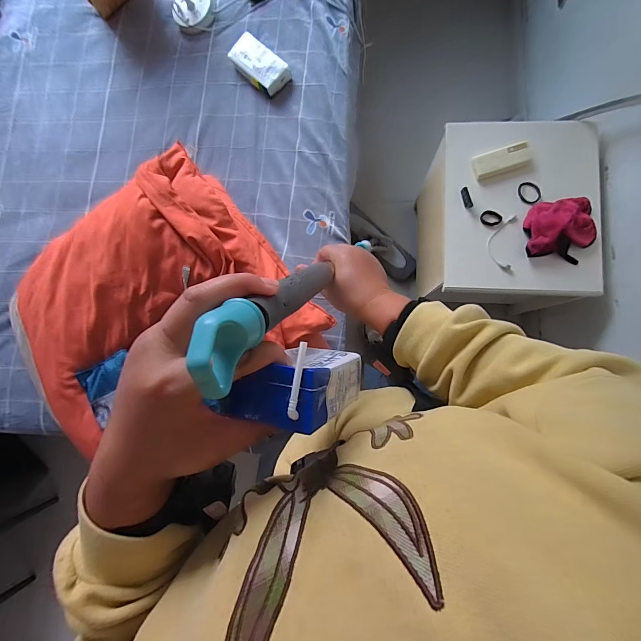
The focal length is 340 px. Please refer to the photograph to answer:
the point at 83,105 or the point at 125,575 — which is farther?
the point at 83,105

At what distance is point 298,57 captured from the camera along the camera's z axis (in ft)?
3.316

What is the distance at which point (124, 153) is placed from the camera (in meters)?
1.064

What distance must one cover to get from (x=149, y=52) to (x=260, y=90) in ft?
1.364

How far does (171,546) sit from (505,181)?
1.028m

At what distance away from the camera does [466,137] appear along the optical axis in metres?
0.899

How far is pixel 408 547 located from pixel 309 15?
4.314 ft

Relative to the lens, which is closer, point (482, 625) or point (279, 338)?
point (482, 625)

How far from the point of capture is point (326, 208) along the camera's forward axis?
3.130ft

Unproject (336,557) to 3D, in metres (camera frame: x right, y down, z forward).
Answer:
(0.008, 0.121, 0.174)

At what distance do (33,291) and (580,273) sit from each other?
133.9 cm

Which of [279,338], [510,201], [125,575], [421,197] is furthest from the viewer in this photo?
[421,197]

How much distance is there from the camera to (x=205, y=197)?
0.777 metres

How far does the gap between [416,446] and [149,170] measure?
0.823m

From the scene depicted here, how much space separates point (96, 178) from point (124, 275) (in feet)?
1.737

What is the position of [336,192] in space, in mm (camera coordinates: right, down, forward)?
(44, -353, 949)

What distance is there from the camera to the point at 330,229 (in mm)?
949

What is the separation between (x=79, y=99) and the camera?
1.096 metres

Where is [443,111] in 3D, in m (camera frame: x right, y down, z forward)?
(0.592, -1.011, 1.659)

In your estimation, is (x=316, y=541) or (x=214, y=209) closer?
(x=316, y=541)

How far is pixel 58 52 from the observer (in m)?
1.138

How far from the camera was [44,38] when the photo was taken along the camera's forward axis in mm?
1146

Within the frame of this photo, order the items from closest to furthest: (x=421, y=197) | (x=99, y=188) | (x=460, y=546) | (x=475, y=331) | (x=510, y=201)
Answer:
(x=460, y=546) → (x=475, y=331) → (x=510, y=201) → (x=99, y=188) → (x=421, y=197)
